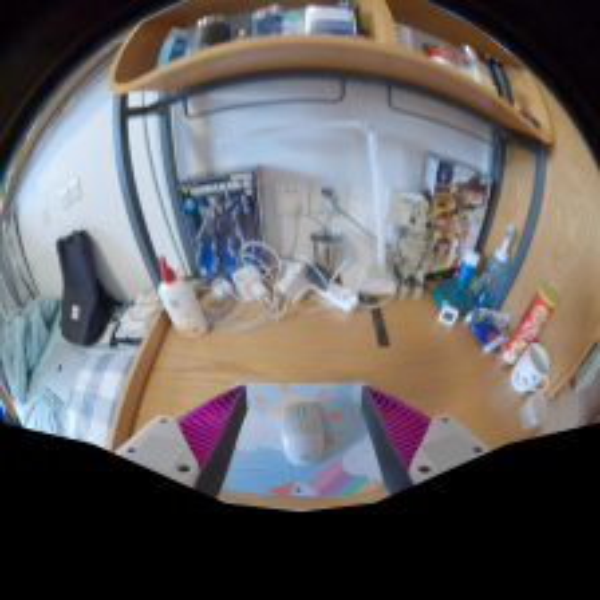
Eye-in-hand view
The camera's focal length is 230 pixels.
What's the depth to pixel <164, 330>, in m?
roughly 0.502 m

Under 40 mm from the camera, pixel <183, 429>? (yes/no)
no

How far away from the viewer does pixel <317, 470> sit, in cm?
roughly 28.6 cm

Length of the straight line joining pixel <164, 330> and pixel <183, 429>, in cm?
roughly 49.7 cm

